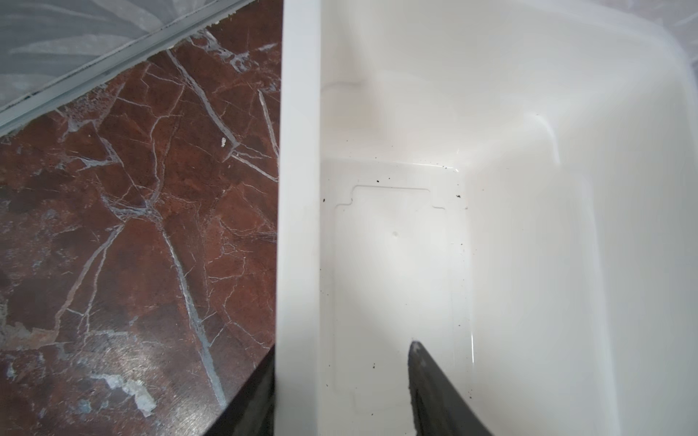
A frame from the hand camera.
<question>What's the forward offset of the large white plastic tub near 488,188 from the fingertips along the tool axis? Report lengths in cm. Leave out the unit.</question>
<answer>18.2</answer>
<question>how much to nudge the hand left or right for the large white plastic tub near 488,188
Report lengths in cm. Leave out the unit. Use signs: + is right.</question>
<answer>15.3</answer>
